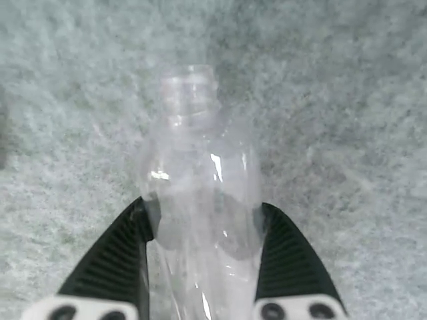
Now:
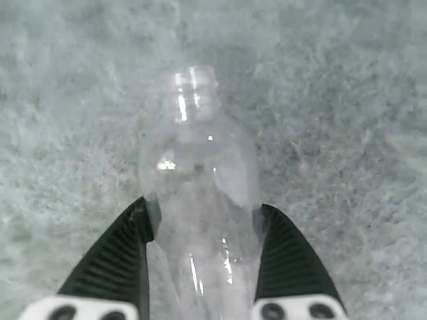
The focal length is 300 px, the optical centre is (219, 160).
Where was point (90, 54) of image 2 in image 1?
[80, 115]
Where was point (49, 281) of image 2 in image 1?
hidden
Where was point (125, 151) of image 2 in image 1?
[123, 181]
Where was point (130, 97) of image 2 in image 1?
[118, 143]
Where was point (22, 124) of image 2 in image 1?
[45, 171]
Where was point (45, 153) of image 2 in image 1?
[66, 188]
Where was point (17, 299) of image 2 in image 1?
hidden
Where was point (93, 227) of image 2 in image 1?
hidden
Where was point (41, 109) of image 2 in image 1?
[56, 159]
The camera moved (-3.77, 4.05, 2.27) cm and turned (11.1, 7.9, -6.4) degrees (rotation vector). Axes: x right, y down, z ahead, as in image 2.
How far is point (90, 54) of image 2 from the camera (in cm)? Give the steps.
In image 1: (80, 115)
Lens distortion: small
With the camera's turn undone = (80, 115) rotated by (-11.1, -7.9, 6.4) degrees = (32, 154)
Parallax in y = 154 - 54 = 100 px
Pixels from centre = 154 - 160 = -6 px
Depth = (focal length * move down - pixels from centre * move ahead) / parallax = (300 * 4.05 - (-6) * 2.27) / 100 = (1215 - (-13.62)) / 100 = 1228.62 / 100 = 12.3 cm
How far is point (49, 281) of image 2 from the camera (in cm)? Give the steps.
In image 1: hidden, so can't triangulate
Estimated depth ~ 15.0 cm
